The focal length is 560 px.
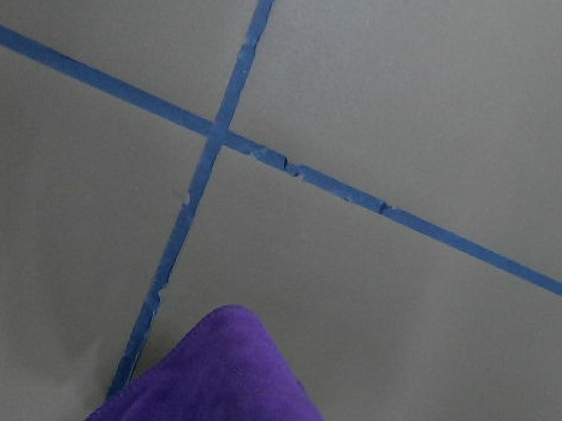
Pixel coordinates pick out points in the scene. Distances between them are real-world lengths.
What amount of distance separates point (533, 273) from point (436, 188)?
0.117m

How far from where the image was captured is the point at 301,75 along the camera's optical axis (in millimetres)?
366

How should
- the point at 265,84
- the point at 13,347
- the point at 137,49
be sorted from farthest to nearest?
the point at 265,84, the point at 137,49, the point at 13,347

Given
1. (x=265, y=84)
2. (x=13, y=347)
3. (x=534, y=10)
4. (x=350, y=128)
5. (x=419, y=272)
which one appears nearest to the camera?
(x=13, y=347)

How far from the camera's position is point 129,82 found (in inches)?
12.77

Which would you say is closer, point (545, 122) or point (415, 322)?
point (415, 322)

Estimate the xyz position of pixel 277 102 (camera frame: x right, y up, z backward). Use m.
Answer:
(-0.002, 0.068, -0.360)

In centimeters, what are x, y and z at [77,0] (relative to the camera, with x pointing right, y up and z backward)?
(-11.3, 11.7, -31.2)

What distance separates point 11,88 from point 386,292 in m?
0.272

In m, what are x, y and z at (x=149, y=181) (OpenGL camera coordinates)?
(-0.078, 0.018, -0.331)

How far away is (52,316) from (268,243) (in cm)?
13.8

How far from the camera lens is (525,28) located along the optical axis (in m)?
0.436

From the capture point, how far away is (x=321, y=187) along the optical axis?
0.375 metres

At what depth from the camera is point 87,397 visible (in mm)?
320

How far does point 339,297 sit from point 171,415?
17.7 centimetres

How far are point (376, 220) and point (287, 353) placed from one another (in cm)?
11.0

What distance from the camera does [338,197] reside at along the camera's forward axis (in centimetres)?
38.0

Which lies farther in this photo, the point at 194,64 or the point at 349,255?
the point at 349,255

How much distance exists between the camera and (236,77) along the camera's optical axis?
0.349 metres

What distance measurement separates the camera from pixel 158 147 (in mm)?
332

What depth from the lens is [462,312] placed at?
424 millimetres

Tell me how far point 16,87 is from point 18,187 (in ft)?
0.177

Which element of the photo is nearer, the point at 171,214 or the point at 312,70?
the point at 171,214
